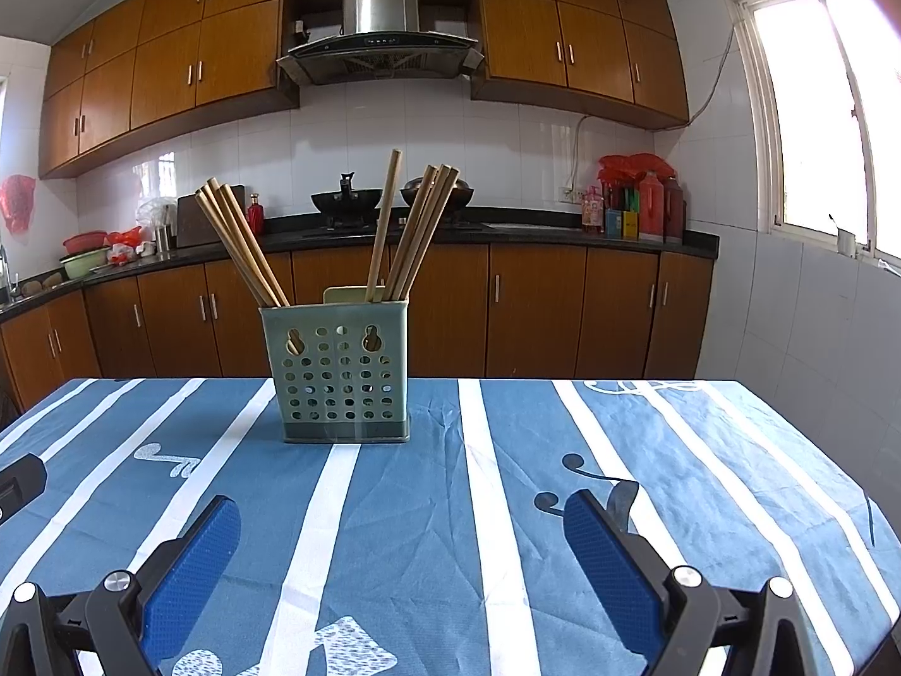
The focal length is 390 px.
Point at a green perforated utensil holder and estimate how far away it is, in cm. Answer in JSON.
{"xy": [338, 354], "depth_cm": 34.7}
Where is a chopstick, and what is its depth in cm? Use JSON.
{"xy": [412, 217], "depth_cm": 27.6}
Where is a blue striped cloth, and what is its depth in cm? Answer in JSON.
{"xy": [398, 628], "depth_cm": 20.1}
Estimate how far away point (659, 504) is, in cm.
27.6
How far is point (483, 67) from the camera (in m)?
1.287
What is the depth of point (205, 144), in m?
1.657
